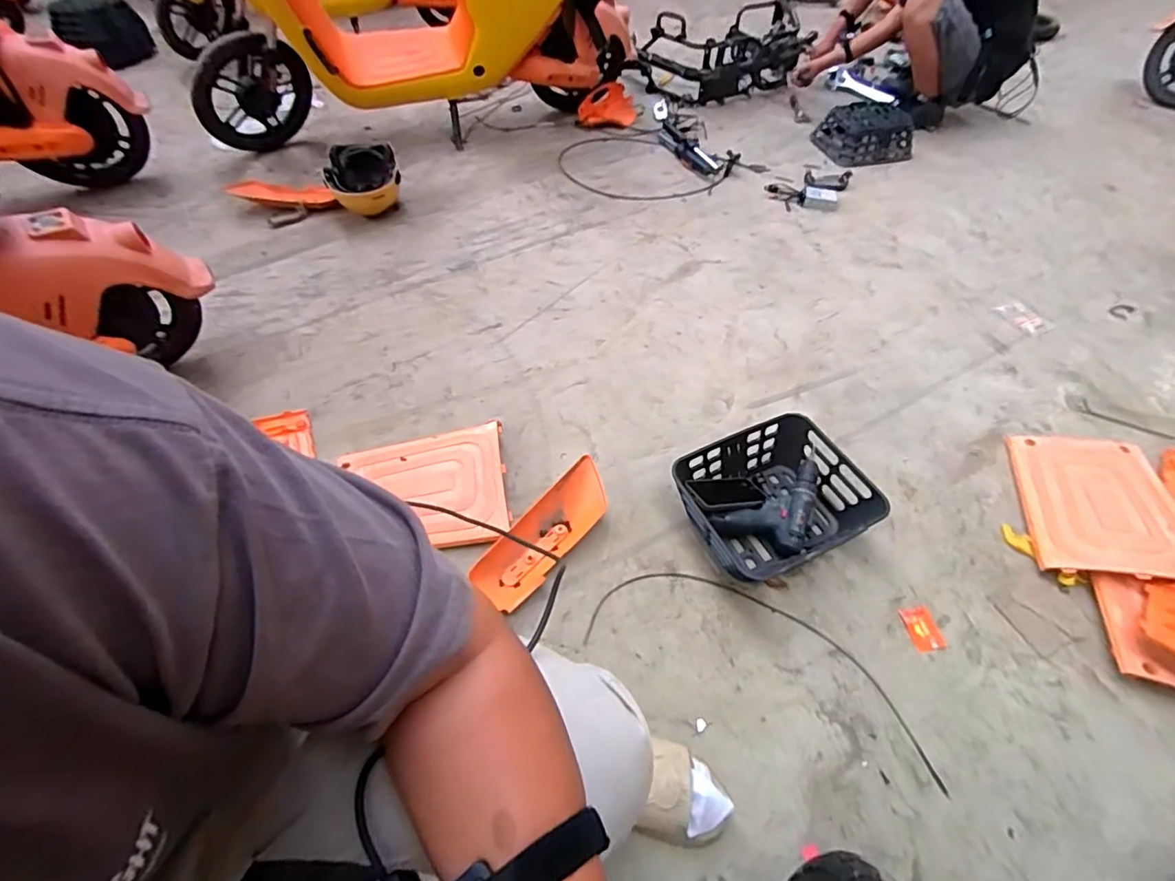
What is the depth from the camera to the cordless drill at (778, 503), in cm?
101.7
